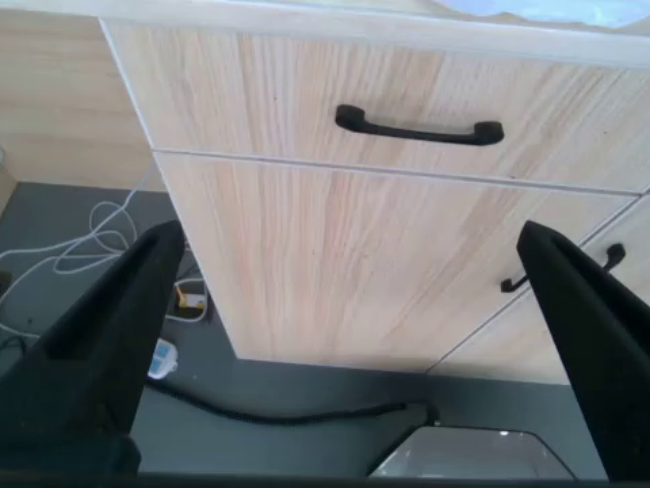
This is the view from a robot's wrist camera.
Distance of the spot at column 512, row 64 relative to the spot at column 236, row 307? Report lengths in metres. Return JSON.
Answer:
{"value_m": 0.522}
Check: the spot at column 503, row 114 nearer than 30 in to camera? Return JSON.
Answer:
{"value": true}
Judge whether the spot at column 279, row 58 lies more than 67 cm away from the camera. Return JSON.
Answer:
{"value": false}
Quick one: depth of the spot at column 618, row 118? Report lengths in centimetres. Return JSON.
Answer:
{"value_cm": 32.9}
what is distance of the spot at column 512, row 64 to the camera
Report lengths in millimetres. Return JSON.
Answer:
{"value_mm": 295}
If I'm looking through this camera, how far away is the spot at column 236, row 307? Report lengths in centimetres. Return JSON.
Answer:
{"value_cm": 69.4}
